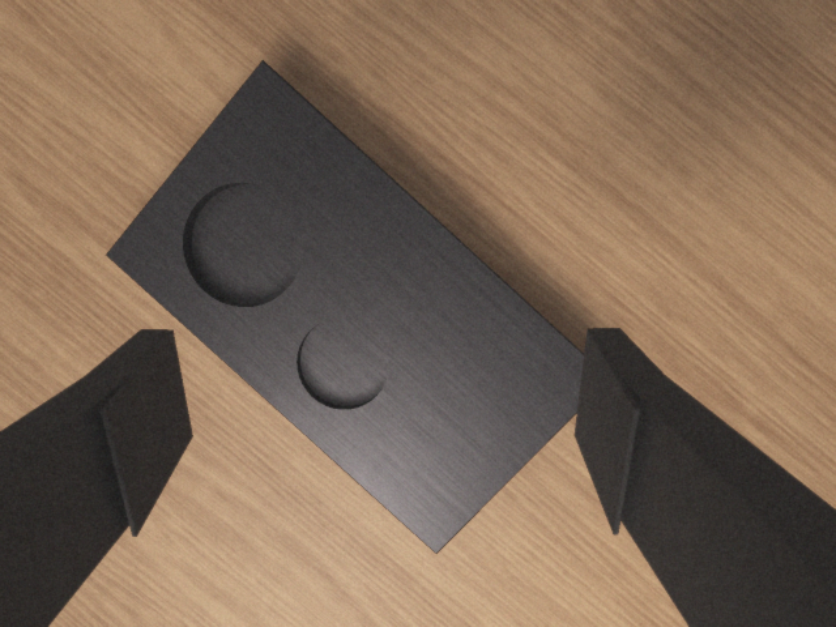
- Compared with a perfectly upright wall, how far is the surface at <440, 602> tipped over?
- approximately 90°
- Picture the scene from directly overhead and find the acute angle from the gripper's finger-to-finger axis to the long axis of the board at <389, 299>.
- approximately 42°
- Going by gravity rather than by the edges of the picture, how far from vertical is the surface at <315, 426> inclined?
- approximately 90°
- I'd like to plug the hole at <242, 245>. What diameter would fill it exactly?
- approximately 4 centimeters
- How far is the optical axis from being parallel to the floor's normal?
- approximately 8°
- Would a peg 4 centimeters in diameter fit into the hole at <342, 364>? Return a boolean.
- false
